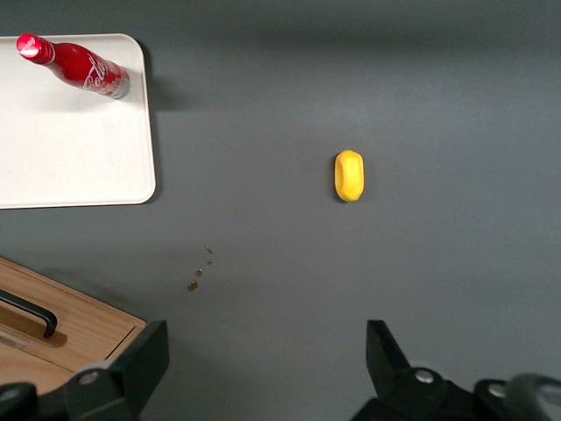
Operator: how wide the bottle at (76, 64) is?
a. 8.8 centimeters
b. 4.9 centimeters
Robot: b
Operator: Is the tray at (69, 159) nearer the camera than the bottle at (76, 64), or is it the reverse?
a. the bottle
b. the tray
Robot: a
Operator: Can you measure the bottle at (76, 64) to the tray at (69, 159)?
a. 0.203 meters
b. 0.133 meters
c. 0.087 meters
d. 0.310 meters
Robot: a
